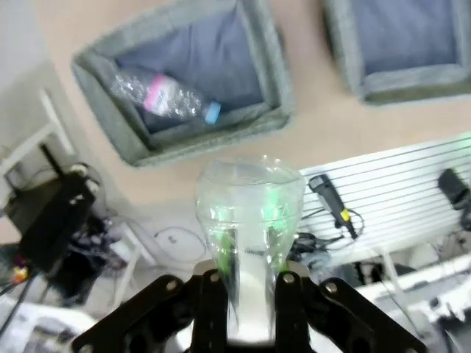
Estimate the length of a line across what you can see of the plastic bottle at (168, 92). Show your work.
Actual span ~ 5.7 cm
Endpoints: (158, 115), (174, 80)
Span in pixels = sqrt((174 - 158)**2 + (115 - 80)**2) = 38 px
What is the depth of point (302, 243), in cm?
73.7
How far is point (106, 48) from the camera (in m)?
0.357
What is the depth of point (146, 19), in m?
0.320
